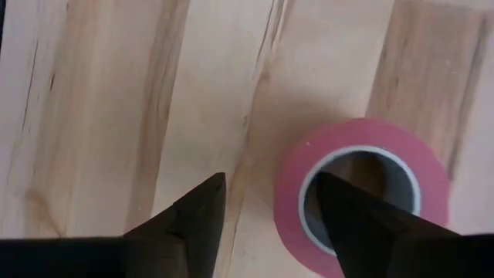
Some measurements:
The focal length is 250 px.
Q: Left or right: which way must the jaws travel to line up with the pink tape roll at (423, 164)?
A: Right, I think.
